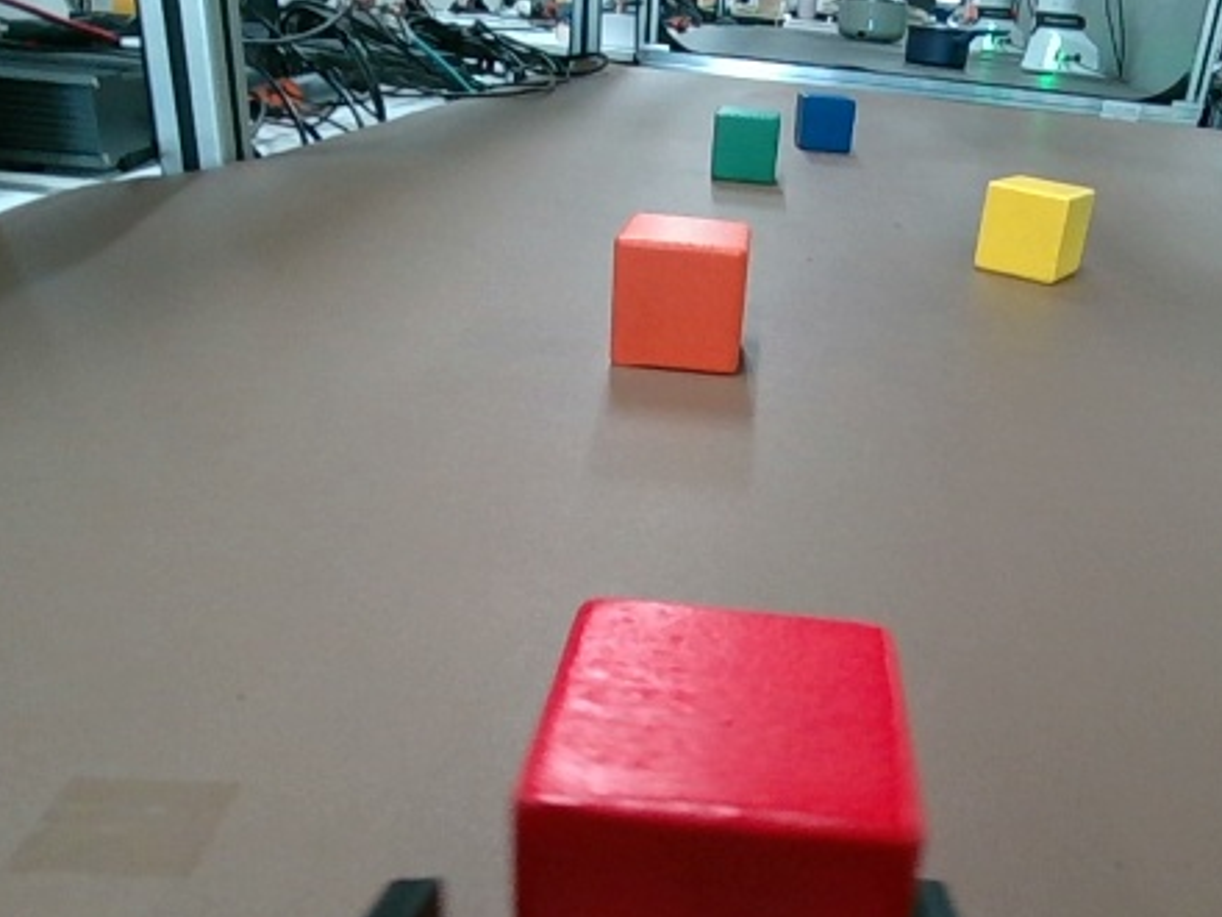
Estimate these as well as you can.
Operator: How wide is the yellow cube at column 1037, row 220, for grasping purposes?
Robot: 6 centimeters.
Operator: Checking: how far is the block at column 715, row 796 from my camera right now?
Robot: 13 centimeters.
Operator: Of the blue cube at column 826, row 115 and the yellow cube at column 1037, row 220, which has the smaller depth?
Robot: The yellow cube.
